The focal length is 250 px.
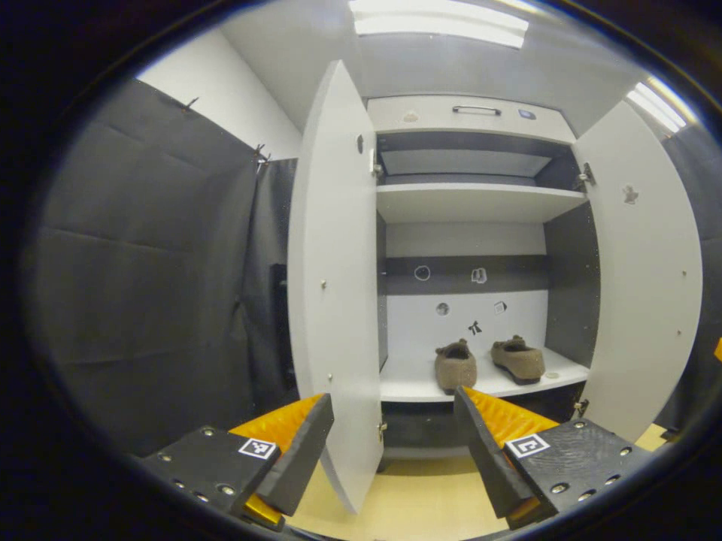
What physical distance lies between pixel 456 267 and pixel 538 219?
30.7cm

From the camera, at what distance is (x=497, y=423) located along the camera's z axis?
83mm

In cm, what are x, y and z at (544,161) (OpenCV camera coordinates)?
(48.8, -35.0, 44.9)

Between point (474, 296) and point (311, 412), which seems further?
point (474, 296)

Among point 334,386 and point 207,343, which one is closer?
point 334,386

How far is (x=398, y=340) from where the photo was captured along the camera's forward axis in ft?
2.177

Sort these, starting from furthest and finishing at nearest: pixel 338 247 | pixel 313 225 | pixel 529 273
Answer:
pixel 529 273 > pixel 338 247 > pixel 313 225

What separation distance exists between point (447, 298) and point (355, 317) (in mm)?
422

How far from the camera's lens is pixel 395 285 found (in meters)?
0.676

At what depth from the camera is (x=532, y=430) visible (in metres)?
0.066

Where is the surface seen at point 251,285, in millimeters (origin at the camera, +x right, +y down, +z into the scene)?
(-483, 74, 978)

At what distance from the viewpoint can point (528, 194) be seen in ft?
1.303

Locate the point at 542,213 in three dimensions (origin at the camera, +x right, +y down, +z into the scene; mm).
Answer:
(481, -179, 493)

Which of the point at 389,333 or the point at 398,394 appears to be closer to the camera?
the point at 398,394

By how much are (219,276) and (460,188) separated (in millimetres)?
911

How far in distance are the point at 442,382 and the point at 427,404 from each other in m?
0.276

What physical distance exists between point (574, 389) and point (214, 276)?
4.094 ft

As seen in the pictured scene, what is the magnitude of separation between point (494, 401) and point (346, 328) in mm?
184

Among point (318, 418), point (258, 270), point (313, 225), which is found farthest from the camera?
point (258, 270)

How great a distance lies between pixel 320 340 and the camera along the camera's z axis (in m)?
0.197

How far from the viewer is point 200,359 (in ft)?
2.296

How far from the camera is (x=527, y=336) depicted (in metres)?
0.572

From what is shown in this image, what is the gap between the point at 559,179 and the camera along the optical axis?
0.436 meters
